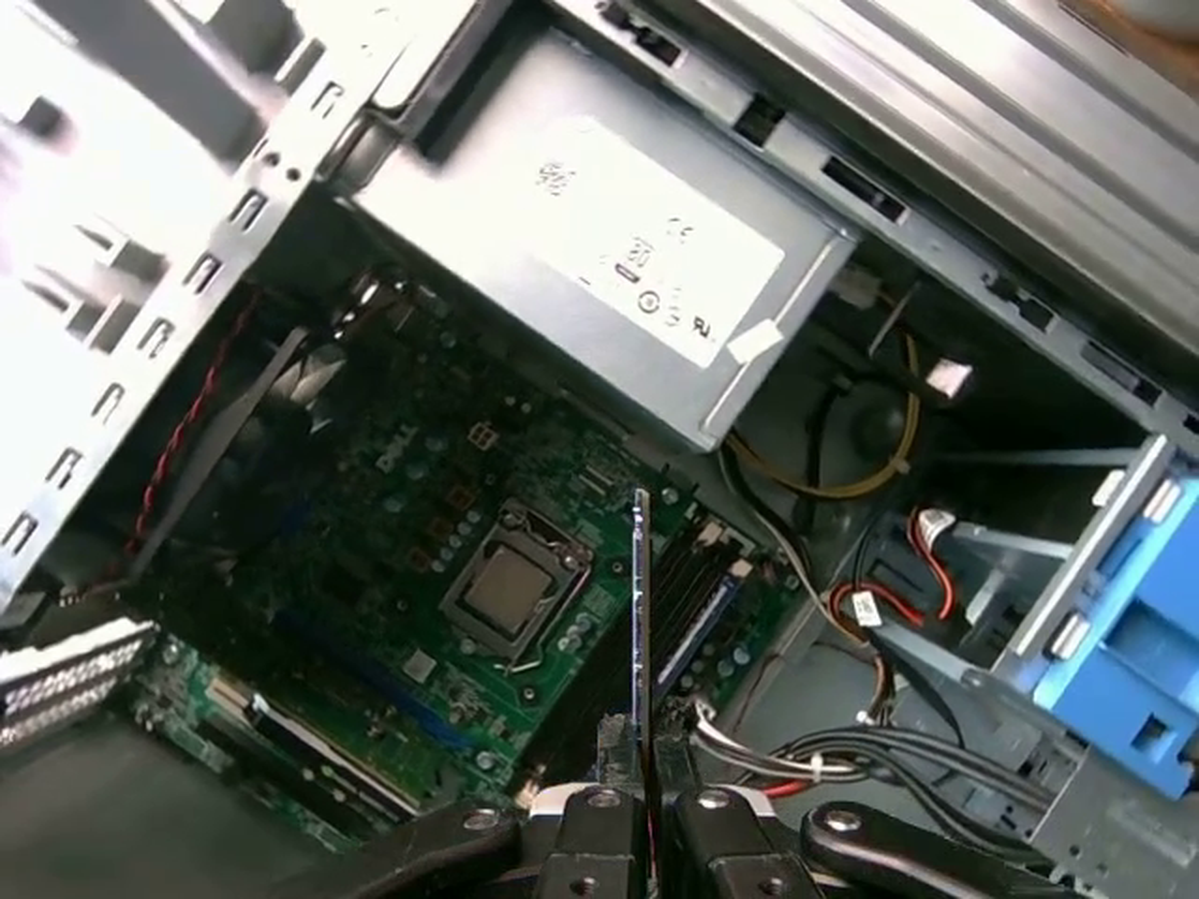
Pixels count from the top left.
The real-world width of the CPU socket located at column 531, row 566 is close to 4.8cm.
